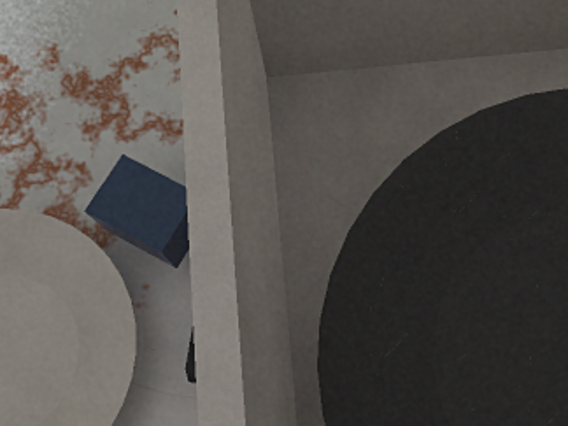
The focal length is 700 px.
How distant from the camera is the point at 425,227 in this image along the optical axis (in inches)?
12.62

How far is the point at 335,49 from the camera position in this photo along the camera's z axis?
0.443 meters

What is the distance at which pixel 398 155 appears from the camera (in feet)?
1.460

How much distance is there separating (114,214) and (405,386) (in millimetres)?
196

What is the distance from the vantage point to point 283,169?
0.449 m

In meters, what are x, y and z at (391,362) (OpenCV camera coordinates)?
(0.049, 0.068, 0.313)

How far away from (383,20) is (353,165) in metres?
0.090

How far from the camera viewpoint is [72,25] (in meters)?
0.498

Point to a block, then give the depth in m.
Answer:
(144, 211), 0.410 m

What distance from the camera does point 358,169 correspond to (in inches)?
17.49

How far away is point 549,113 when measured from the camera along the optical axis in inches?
12.31

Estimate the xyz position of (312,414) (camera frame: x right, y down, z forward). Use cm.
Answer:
(1.7, 11.6, 39.9)

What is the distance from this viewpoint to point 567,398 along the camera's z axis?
30.0 centimetres
